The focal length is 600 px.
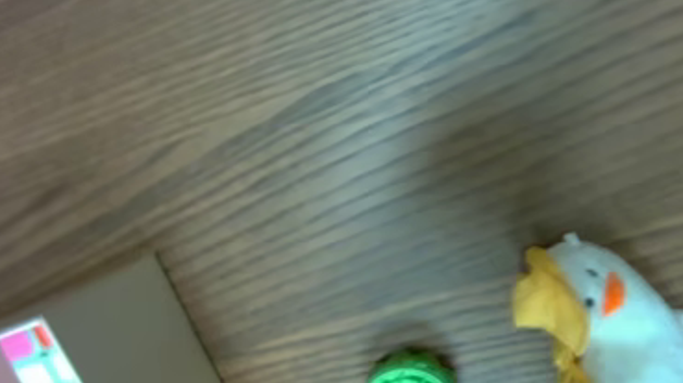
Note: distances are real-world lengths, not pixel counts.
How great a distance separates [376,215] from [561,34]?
127mm

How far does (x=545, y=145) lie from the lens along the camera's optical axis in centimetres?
28.7

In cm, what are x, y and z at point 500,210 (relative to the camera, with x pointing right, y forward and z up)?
(8.1, 29.8, -0.9)

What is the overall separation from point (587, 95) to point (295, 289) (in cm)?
18.1

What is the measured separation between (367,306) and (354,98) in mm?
109

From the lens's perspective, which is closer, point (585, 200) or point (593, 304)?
point (593, 304)

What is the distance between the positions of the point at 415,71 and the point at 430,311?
12.5cm

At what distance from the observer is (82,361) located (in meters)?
0.27

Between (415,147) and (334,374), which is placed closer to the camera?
(415,147)

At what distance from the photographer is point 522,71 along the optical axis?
28.3 centimetres

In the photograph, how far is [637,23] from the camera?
268 mm

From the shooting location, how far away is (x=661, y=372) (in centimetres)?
24.3

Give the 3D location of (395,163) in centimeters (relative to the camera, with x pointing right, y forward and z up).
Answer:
(2.8, 30.4, 1.4)

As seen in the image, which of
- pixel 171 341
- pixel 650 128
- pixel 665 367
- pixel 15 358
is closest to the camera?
pixel 665 367

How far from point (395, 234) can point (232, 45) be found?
0.12 m

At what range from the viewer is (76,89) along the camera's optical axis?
0.33m

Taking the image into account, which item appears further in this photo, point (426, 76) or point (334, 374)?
point (334, 374)

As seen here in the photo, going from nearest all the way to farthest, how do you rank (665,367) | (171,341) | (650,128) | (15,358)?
(665,367) → (650,128) → (15,358) → (171,341)

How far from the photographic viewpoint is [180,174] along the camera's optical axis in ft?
1.08

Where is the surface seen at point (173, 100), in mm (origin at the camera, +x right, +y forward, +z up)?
(-84, 322, 46)

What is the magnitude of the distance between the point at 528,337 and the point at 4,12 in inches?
12.48

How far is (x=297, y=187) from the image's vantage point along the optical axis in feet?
1.04

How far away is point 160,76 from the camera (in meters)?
0.32
